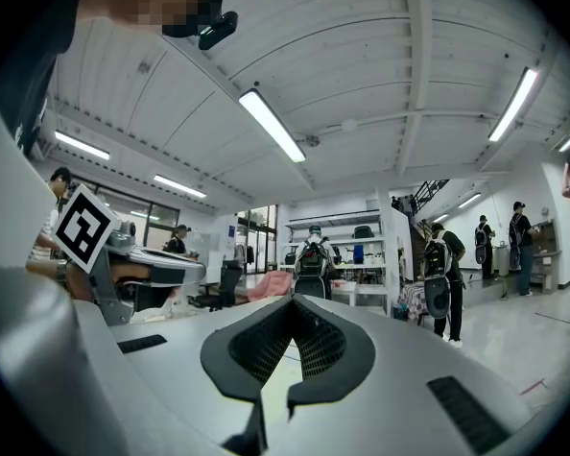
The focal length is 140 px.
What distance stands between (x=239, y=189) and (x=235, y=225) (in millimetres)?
2034

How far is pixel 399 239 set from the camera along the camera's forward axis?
386.7 cm

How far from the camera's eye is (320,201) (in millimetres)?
6201

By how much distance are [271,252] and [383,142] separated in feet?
16.07

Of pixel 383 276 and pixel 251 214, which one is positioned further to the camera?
pixel 251 214

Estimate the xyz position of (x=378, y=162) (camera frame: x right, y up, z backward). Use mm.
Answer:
(1734, 1221, -2266)

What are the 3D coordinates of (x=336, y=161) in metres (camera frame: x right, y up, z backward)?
(0.932, 1.214, -2.419)

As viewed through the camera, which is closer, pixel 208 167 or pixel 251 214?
pixel 208 167

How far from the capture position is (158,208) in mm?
3642

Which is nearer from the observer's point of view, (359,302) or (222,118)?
(222,118)

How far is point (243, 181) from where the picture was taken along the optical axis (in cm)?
324.4

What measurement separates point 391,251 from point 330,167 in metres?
1.89

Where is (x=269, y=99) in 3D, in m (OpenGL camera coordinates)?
(-0.197, 1.472, -1.335)

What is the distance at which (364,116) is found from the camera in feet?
4.68

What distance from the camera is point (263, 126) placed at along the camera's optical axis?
4.435 ft

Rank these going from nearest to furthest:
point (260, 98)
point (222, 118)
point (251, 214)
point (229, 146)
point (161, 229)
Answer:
point (260, 98)
point (222, 118)
point (229, 146)
point (161, 229)
point (251, 214)

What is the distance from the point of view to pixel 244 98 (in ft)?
3.35

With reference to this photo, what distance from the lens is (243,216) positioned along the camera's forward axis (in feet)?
16.99

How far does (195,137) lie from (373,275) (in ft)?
16.06

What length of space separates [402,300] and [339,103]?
2.93 metres

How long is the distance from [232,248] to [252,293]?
3.31 meters

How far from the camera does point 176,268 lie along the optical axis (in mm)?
141

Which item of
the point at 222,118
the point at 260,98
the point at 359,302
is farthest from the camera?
the point at 359,302
